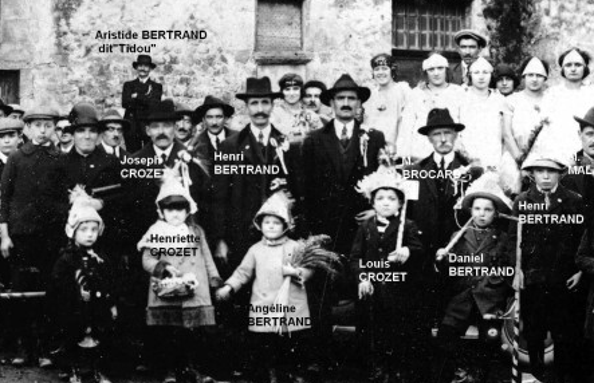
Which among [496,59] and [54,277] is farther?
[496,59]

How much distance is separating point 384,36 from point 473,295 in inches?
289

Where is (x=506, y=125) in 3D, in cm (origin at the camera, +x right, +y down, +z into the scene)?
(194, -62, 890)

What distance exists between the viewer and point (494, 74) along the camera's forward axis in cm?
1067

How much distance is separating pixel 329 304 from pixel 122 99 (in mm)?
5581

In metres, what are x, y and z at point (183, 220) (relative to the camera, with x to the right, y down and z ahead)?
(-0.88, 0.22, 7.28)

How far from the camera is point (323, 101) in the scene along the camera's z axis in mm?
8800

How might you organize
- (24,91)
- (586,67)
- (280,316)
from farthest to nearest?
(24,91), (586,67), (280,316)

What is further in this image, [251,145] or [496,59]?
[496,59]

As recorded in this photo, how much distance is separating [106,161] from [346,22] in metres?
6.59

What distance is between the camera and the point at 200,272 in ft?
23.5

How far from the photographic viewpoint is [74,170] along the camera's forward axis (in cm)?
785

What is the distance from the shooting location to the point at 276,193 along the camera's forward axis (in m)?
7.69

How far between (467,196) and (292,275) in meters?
1.47

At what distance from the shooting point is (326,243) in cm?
756

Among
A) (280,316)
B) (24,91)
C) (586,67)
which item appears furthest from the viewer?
(24,91)

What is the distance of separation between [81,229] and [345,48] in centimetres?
736

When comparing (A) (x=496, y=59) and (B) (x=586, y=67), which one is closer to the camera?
(B) (x=586, y=67)

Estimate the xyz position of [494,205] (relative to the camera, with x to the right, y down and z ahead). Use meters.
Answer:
(1.49, 0.11, 7.25)

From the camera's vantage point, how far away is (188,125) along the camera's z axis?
9.37 m

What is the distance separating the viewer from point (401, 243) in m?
7.13

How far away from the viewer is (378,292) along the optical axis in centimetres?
707

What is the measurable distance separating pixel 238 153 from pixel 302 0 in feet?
19.9
